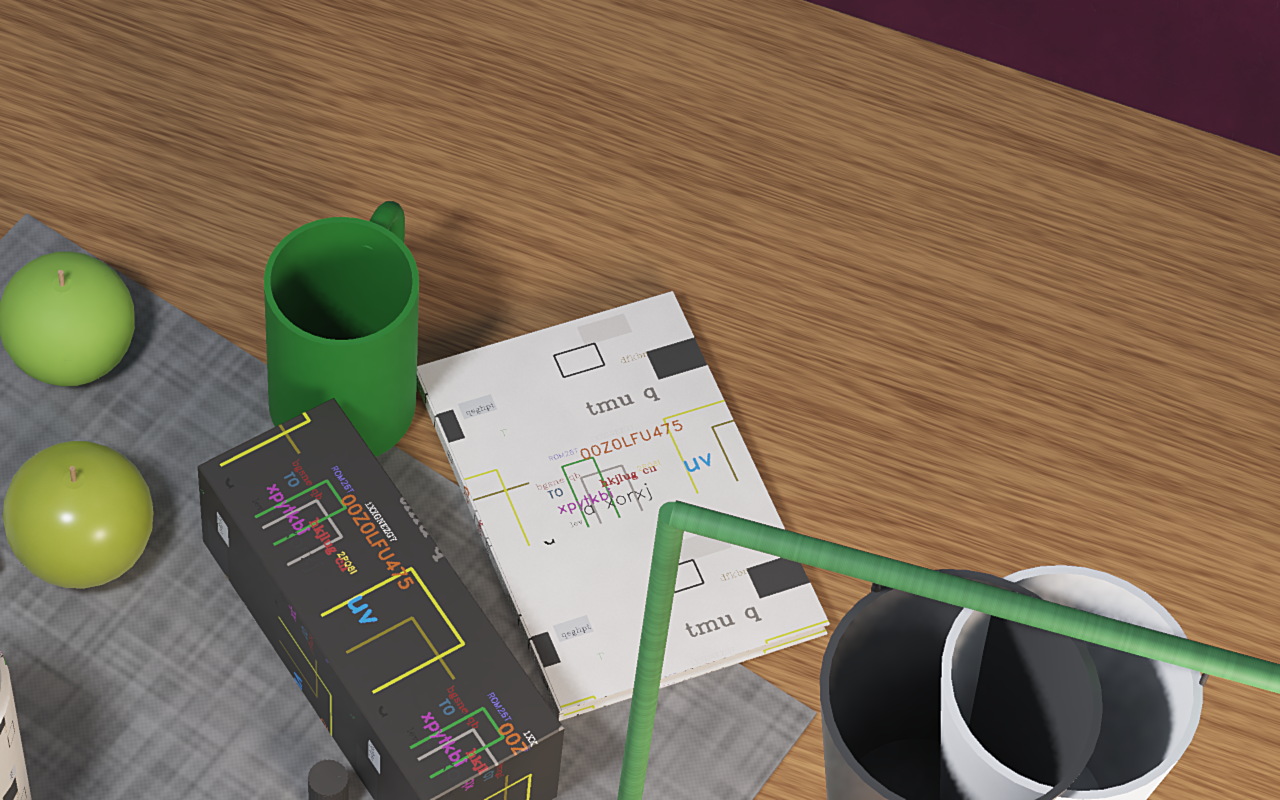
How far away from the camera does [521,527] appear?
166.9cm

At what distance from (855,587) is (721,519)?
0.527 meters

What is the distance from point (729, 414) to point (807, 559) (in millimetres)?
554

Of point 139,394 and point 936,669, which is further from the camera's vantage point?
point 139,394

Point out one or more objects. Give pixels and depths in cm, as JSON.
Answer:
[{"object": "mug", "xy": [345, 302], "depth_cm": 169.6}, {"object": "book", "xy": [593, 489], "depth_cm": 168.2}]

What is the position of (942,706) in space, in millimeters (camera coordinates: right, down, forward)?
(99, 100, 1169)

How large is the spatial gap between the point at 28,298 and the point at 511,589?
0.263m

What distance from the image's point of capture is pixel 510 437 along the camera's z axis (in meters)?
1.694

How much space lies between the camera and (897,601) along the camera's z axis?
1.176 metres

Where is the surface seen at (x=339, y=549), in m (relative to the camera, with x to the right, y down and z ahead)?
(-0.133, 0.066, 1.587)

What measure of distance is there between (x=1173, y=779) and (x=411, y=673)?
14.05 inches

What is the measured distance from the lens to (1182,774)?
163.8cm

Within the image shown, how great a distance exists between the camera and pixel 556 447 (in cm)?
169.3

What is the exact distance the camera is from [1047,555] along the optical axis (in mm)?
1695

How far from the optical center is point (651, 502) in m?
1.680

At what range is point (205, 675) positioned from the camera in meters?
1.628

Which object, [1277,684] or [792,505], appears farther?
[792,505]
